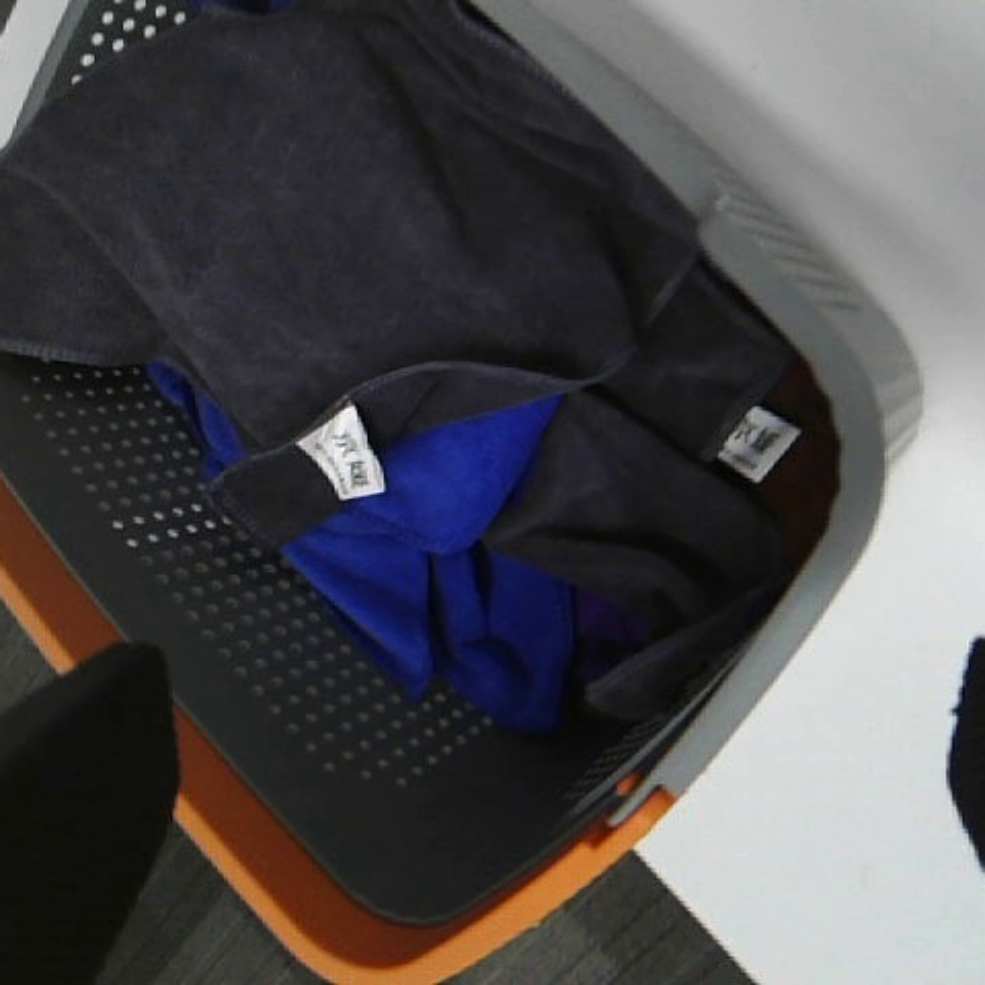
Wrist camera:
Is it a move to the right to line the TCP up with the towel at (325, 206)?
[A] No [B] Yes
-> A
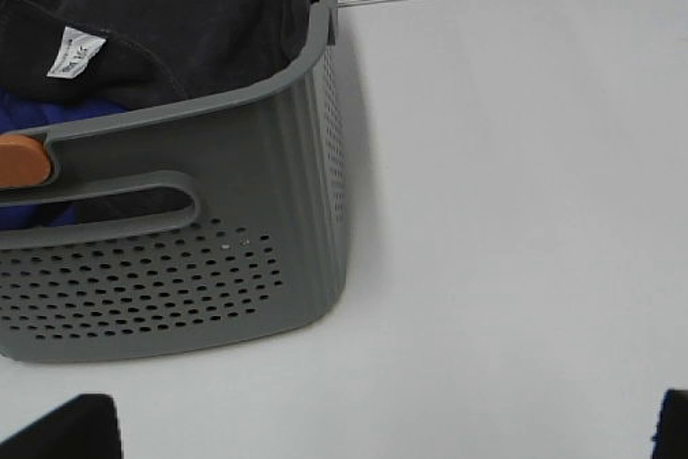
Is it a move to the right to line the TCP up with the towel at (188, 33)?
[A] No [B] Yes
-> A
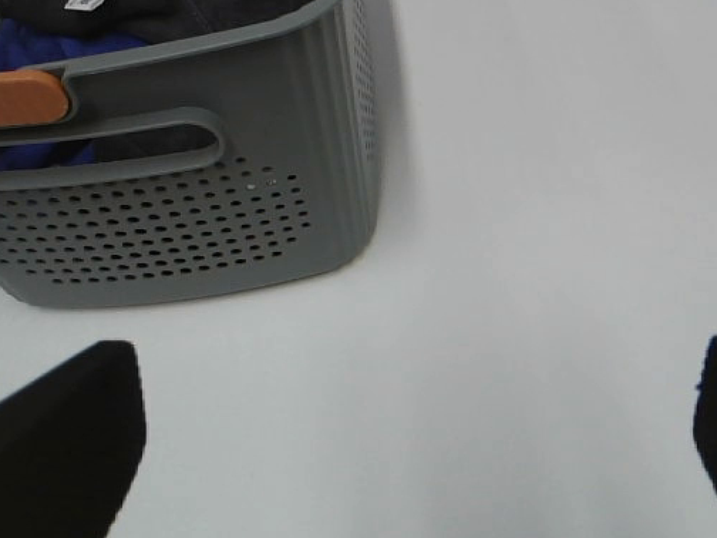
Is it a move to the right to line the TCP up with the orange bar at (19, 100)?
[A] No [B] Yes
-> A
